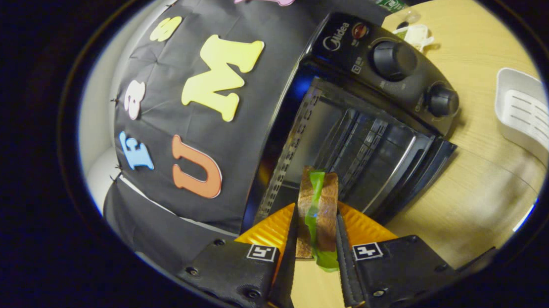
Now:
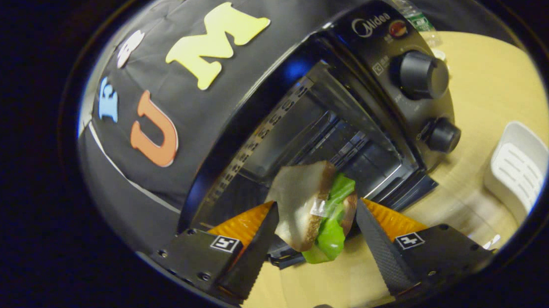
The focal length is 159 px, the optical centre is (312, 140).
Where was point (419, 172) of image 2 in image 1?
[438, 139]
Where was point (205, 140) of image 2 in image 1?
[247, 165]
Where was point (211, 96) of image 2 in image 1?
[240, 126]
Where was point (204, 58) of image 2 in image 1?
[218, 93]
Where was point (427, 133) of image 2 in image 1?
[425, 103]
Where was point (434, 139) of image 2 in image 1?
[434, 107]
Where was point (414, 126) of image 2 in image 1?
[410, 101]
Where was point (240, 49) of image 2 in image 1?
[248, 76]
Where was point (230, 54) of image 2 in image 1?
[241, 83]
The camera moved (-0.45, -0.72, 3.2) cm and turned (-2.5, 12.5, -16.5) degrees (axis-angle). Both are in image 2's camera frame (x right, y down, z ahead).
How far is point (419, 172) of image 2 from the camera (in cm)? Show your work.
Match in image 1: (438, 139)
Lens distortion: too large to triangulate
Estimated depth ≈ 14.5 cm
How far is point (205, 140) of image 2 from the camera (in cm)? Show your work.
Match in image 1: (247, 165)
Lens distortion: too large to triangulate
Estimated depth ≈ 47.2 cm
